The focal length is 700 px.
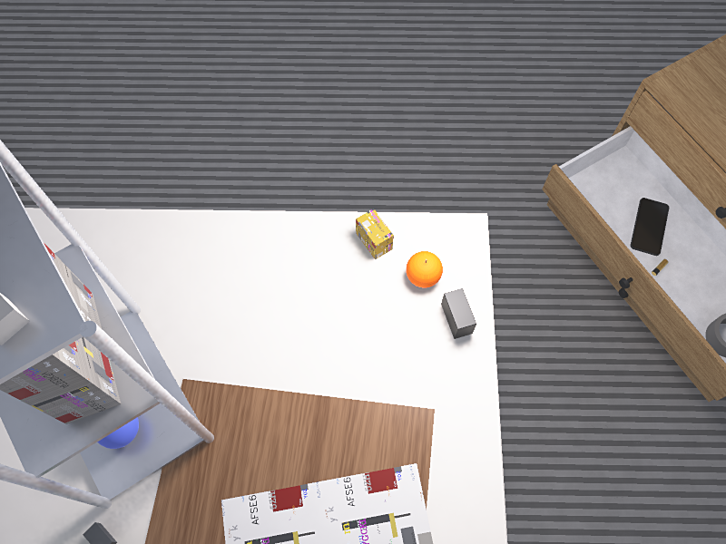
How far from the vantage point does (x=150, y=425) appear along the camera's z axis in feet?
3.56

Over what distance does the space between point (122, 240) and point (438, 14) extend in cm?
182.4

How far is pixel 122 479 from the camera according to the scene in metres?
1.05

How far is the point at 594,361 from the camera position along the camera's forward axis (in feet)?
6.89

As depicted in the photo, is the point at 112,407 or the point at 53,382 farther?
the point at 112,407

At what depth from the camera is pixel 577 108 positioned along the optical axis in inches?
97.19

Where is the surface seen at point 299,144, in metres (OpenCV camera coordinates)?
(-0.219, -0.437, 2.414)

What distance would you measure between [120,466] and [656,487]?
151.1 centimetres

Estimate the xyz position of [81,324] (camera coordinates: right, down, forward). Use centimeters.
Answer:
(-24.6, 4.6, 61.6)

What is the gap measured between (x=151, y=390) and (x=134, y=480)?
1.116ft

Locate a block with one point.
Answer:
(98, 535)

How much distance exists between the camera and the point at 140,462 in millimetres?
1064

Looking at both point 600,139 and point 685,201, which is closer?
point 685,201

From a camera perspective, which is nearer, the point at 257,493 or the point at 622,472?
the point at 257,493

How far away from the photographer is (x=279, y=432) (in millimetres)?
1090

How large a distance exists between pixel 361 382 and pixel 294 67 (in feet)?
5.61

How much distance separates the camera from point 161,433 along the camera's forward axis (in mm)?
1081

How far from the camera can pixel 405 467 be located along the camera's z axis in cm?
106.7
